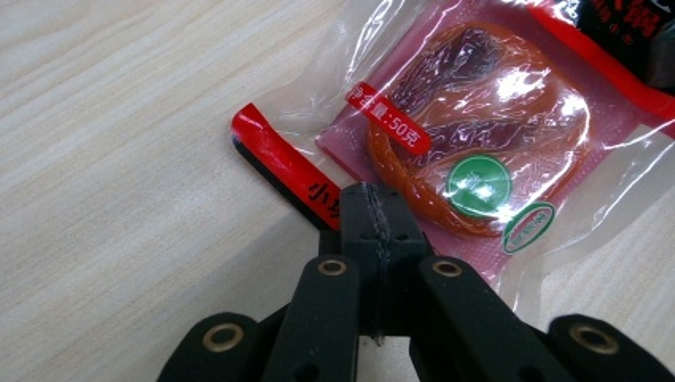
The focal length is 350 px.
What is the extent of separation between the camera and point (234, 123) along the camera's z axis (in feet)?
0.380

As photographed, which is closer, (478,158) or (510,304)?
(478,158)

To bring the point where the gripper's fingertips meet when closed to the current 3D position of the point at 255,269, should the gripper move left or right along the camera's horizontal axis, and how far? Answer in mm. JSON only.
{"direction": "left", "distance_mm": 36}

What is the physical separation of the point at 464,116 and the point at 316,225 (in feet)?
0.185

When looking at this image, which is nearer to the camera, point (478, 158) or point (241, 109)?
point (478, 158)

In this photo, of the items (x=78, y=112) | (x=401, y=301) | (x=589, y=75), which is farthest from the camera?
(x=78, y=112)

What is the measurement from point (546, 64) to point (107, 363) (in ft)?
0.474

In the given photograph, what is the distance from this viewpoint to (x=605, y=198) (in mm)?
130

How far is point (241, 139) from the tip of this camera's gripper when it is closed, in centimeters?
4.9

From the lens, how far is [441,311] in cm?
5.7

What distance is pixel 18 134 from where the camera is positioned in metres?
0.112

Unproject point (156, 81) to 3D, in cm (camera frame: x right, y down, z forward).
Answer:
(-6.4, -3.9, 12.2)

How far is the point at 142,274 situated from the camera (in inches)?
4.16

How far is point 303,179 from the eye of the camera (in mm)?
113

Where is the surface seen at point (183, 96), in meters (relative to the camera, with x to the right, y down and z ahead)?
(-0.055, -0.034, 0.122)

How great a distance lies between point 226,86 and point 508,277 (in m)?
0.119

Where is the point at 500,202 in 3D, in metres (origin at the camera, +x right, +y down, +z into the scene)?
(0.040, 0.003, 0.085)

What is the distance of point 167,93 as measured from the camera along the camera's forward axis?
122 millimetres

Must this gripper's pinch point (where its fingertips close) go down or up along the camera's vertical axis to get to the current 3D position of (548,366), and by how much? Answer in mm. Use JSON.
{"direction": "down", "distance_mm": 16}

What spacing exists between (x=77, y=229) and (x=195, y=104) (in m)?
0.055

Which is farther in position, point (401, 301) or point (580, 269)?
point (580, 269)

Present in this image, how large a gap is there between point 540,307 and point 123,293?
13.4cm

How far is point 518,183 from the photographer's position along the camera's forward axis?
8.5 cm

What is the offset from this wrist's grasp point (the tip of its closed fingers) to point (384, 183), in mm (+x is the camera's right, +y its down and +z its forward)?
(3, -9, -22)

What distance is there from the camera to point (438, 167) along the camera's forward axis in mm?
86

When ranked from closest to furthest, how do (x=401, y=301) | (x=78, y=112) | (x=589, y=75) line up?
(x=401, y=301), (x=589, y=75), (x=78, y=112)

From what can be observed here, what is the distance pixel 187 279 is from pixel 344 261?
0.207 feet
